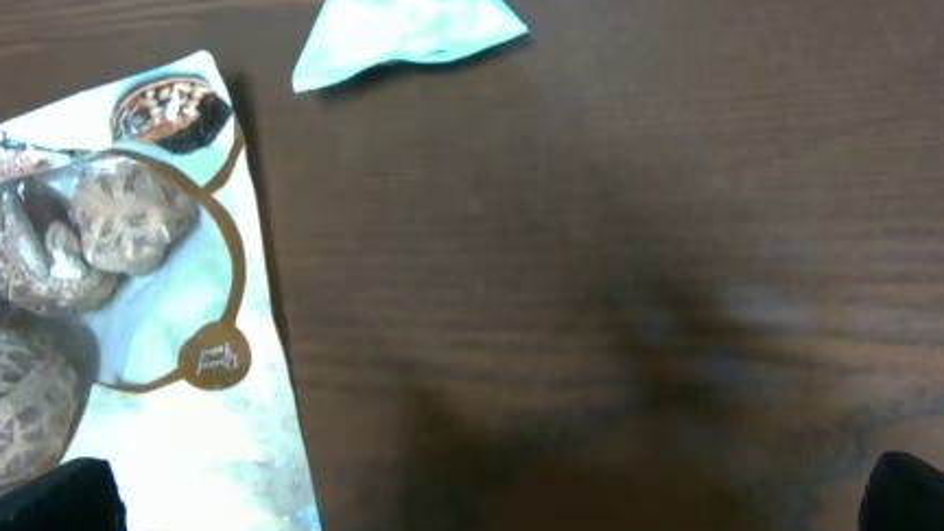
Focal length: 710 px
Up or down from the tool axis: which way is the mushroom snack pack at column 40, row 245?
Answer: Down.
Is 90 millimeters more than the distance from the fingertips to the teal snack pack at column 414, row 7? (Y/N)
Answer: N.
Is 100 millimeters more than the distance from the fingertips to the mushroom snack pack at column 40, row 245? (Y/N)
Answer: N.
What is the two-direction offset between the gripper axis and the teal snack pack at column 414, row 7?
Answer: Left 15 millimeters, up 38 millimeters.
